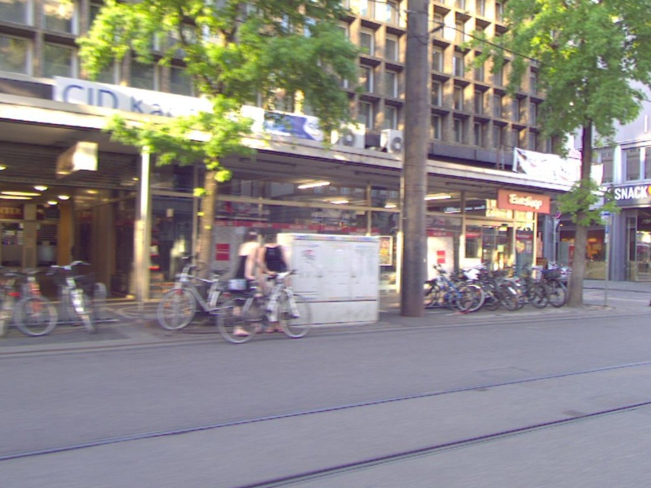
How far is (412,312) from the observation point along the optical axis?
12810 millimetres

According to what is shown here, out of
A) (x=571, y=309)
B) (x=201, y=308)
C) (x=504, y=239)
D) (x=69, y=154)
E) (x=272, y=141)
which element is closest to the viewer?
(x=201, y=308)

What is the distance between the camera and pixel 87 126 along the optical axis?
445 inches

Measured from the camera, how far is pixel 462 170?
17531mm

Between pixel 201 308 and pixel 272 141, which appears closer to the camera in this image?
pixel 201 308

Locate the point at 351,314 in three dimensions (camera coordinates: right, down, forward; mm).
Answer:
(491, 1296, 11606)

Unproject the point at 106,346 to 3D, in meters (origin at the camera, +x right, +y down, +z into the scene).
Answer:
(-2.98, 1.34, 8.18)

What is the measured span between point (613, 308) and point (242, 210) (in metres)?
9.73

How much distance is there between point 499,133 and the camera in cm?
2109

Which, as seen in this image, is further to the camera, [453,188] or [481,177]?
[453,188]

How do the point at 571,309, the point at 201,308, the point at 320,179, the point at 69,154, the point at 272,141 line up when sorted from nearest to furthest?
the point at 201,308, the point at 69,154, the point at 272,141, the point at 571,309, the point at 320,179

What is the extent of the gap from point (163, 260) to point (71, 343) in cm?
894

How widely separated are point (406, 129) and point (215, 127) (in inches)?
187

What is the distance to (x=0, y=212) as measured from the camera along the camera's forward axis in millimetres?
28943

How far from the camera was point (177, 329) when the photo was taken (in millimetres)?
9592

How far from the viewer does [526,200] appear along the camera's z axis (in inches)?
807

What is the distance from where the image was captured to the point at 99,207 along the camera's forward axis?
17910 mm

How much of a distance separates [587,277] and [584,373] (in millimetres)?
27772

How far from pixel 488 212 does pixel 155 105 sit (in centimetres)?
1290

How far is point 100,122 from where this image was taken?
11011 mm

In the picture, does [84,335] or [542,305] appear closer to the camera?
[84,335]

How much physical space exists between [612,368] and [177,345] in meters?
5.88

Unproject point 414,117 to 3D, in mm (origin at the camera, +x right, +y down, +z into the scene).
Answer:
(1873, -2572, 12934)
